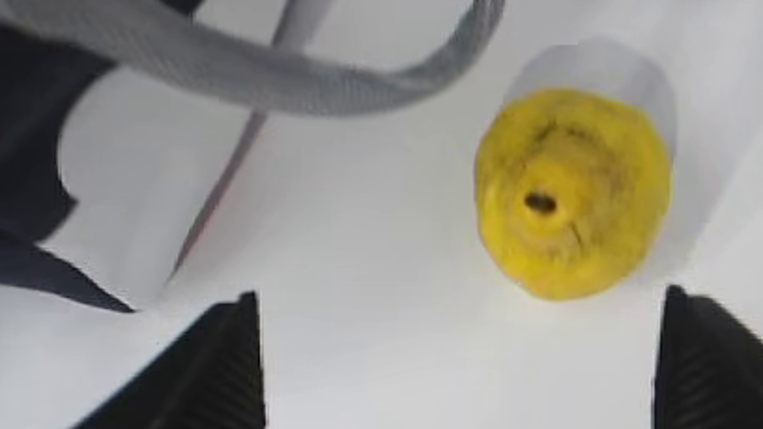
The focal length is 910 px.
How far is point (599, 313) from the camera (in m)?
0.351
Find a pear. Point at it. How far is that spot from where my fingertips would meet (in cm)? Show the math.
Where the fingertips would meet: pixel (453, 352), depth ≈ 12.1 cm
Pear: pixel (575, 188), depth ≈ 29.4 cm
Forward = object depth - fingertip depth = 29.4 - 12.1 = 17.3 cm
Right of the fingertips ≈ 3.7 cm
Down from the fingertips ≈ -1.6 cm
Total distance = √(forward² + right² + down²) = √(17.3² + 3.7² + (-1.6)²) = 17.8 cm
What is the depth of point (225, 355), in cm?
10.3
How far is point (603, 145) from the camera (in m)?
0.309
